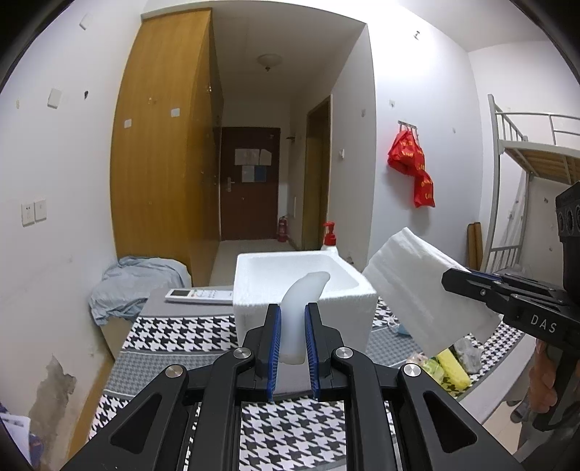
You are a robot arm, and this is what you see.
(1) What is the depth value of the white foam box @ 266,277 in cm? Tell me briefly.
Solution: Depth: 38.6 cm.
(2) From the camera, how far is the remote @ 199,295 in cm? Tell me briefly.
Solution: I'd estimate 51.8 cm.
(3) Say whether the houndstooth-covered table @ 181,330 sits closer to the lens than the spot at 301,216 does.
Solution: Yes.
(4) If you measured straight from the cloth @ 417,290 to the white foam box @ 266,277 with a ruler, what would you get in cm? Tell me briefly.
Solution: I get 26.5 cm.
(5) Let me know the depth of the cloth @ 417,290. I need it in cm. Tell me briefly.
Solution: It's 17.1 cm away.
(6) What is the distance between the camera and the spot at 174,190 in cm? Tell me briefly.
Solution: I'd say 124.9 cm.
